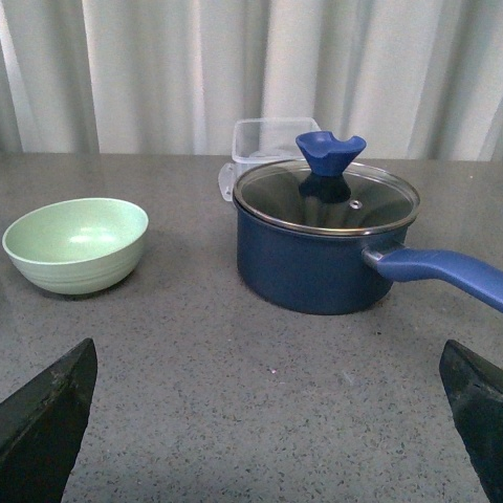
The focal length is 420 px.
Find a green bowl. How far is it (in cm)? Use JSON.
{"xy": [77, 242], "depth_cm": 45.2}
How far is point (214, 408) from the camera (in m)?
0.287
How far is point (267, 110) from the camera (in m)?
0.723
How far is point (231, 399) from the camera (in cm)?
29.3
